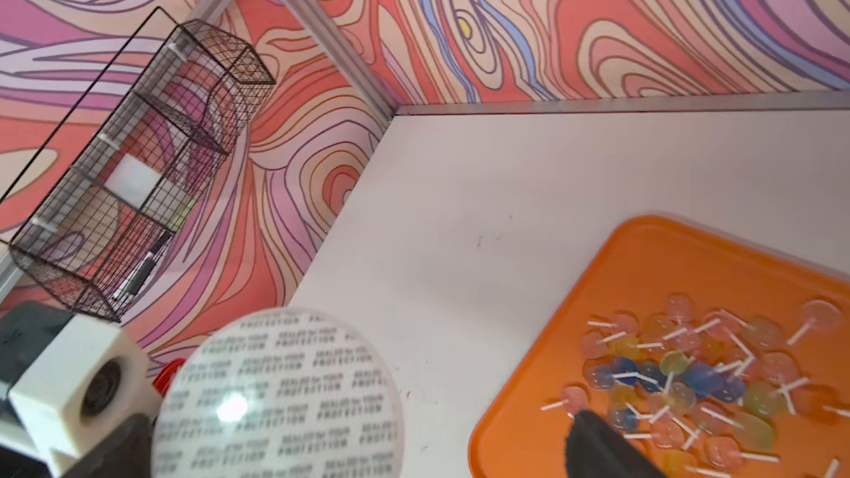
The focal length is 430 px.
Operator: Horizontally speaking, is the orange tray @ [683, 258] right of the tool tip? Write 1 for yes and 0 for no.
Robot: 1
Operator: Tell me the distance between the camera and the orange tray. Roughly is fine.
Robot: 411 millimeters
